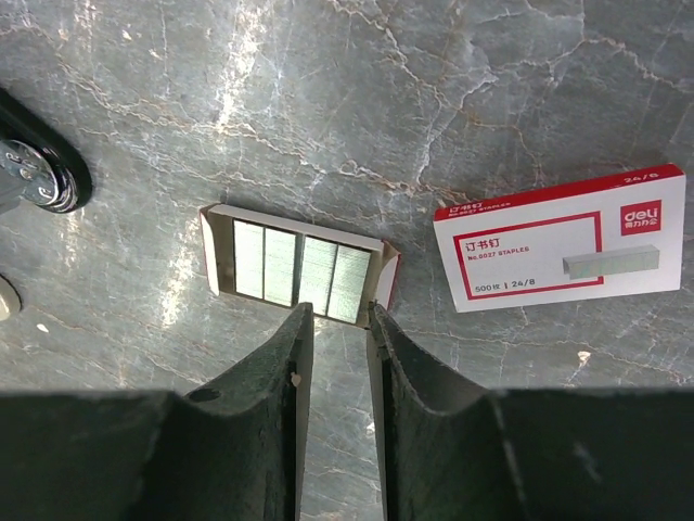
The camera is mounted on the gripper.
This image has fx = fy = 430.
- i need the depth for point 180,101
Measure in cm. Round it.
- Estimated at 15 centimeters.
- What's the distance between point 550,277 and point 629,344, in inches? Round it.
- roughly 2 inches
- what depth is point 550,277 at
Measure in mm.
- About 138 millimeters.
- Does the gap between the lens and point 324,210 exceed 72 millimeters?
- yes
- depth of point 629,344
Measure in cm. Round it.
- That's 16 centimeters.
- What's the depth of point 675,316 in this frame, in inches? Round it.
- Estimated at 6 inches.
